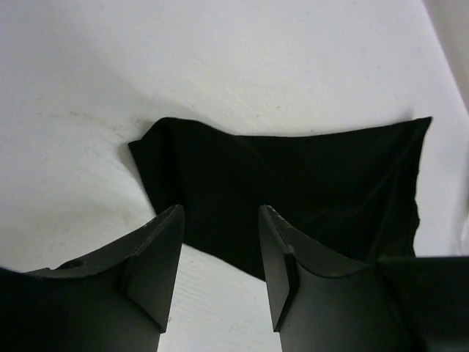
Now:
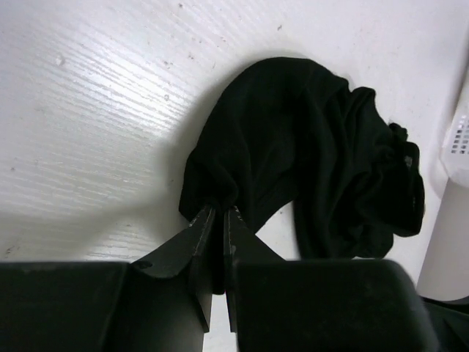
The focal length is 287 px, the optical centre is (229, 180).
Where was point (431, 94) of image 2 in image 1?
[439, 190]
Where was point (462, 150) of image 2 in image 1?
out of view
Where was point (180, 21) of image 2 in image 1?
[256, 123]
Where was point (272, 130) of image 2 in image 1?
[304, 192]
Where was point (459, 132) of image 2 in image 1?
out of view
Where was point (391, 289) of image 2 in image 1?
on the gripper
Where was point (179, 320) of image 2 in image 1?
on the gripper
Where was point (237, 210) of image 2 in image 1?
on the gripper
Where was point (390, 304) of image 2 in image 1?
on the gripper
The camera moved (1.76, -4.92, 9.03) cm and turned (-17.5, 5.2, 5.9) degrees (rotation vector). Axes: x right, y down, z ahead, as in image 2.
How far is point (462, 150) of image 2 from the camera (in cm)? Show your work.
Match in image 1: out of view, so can't triangulate
Depth ≈ 54.4 cm
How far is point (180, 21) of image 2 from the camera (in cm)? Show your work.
Match in image 1: (256, 123)
Lens distortion: small
Without the rotation = (256, 123) rotated by (17.5, -5.2, -5.9) degrees = (220, 22)
Shift in x = 220 - 180 = 40 px
Pixels from centre = 220 - 229 = -9 px
Depth = (focal length · move right - pixels from centre · move ahead) / shift = (287 · 1.76 - (-9) · 9.03) / 40 = (505.12 - (-81.27)) / 40 = 586.39 / 40 = 14.7 cm
